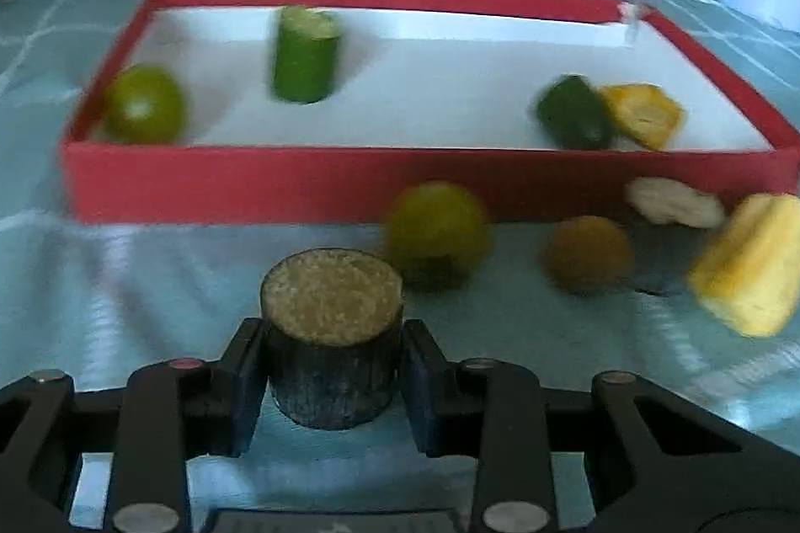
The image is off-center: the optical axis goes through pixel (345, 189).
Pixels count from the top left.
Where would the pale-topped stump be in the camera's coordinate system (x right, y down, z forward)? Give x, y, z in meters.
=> -0.001, 0.032, 0.128
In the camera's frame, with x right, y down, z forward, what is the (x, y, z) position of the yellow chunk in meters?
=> 0.135, 0.026, 0.169
